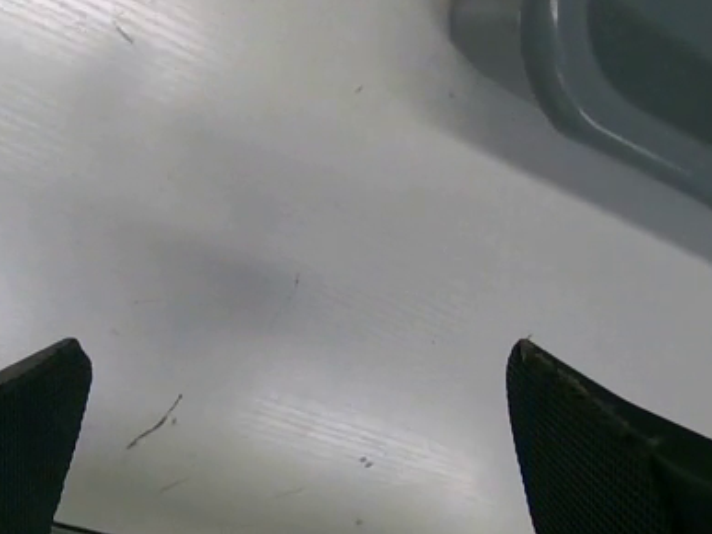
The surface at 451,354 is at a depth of 0.417 metres.
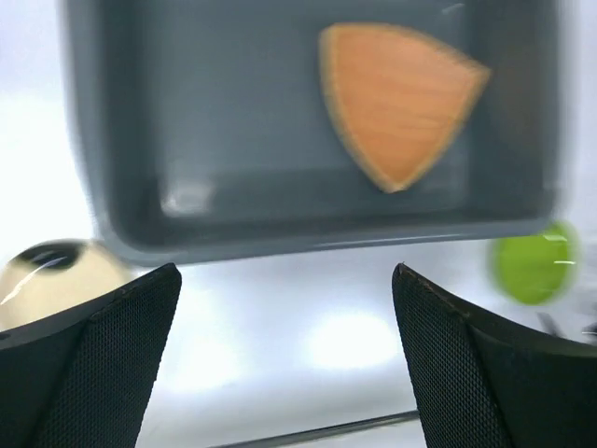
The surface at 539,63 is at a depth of 0.426 metres.
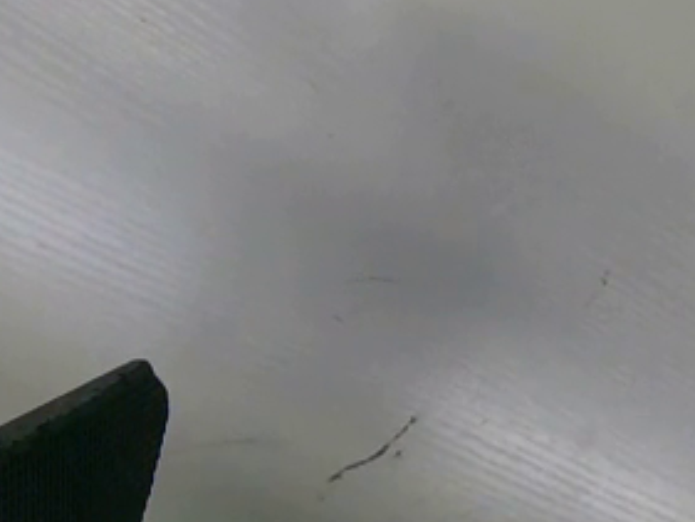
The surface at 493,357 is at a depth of 0.344 metres.
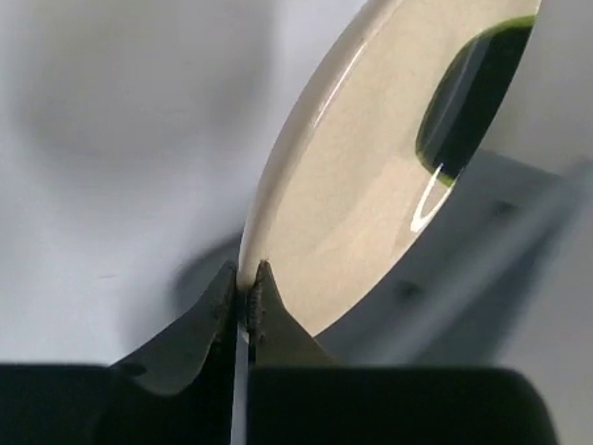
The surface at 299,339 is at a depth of 0.090 metres.
